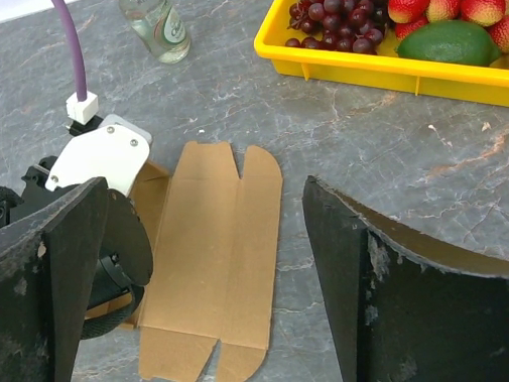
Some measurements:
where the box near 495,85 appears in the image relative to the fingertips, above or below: Above
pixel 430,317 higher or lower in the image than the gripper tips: Lower
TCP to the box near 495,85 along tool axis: 18.0 centimetres
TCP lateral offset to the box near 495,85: Right 26.4 centimetres
